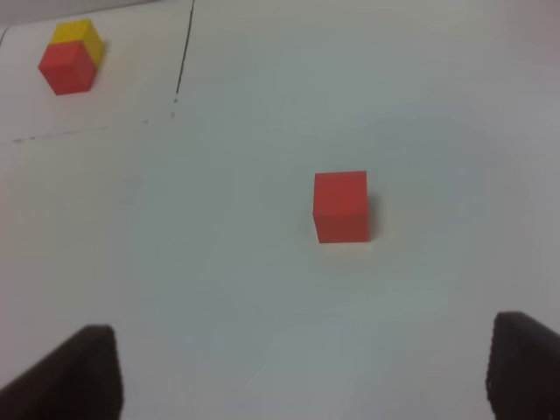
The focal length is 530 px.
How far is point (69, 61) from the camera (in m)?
0.570
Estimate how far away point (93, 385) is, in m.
0.102
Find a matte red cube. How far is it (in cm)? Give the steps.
Pixel: (342, 206)
Opposite edges: (339, 172), (343, 242)
Apparent size = √((343 − 339)² + (242 − 172)²) = 70 px
Physical size ≈ 5.5 cm
Depth = focal length × physical size / apparent size = 530 × 5.5 / 70 = 41.6 cm
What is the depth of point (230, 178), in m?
0.485
